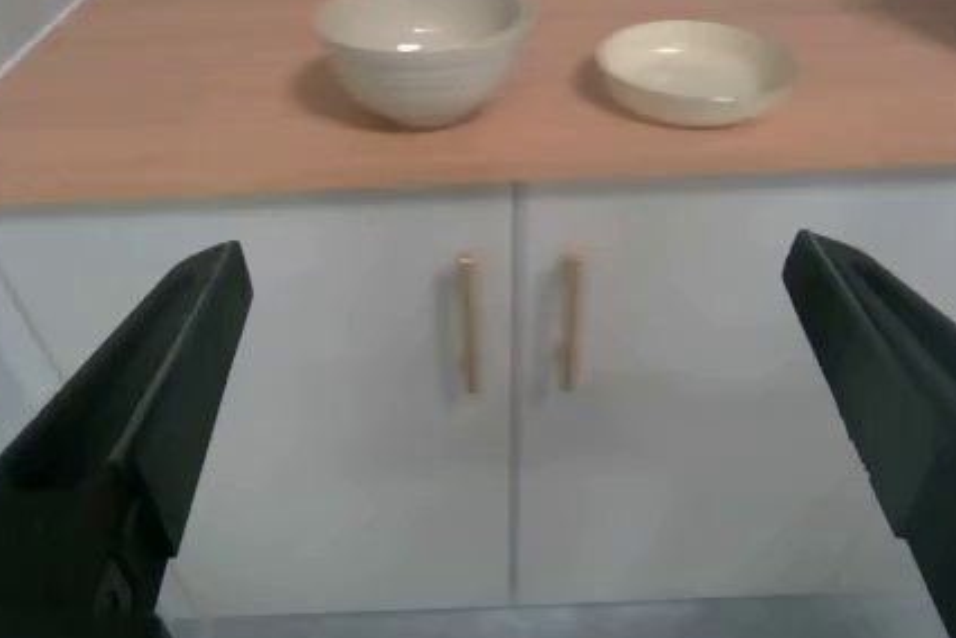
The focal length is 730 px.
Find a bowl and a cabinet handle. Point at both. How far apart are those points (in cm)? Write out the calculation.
Bowl: at (402, 70), depth ≈ 45.1 cm
Cabinet handle: at (465, 259), depth ≈ 53.9 cm
Difference in the image plane ≈ 11.9 cm
Depth difference = 53.9 − 45.1 = 8.8 cm
Straight-line distance = √(difference in the image plane² + depth difference²) = √(11.9² + 8.8²) = 14.8 cm
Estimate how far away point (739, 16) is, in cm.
68.7
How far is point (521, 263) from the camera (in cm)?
55.0
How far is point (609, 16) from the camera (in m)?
0.694
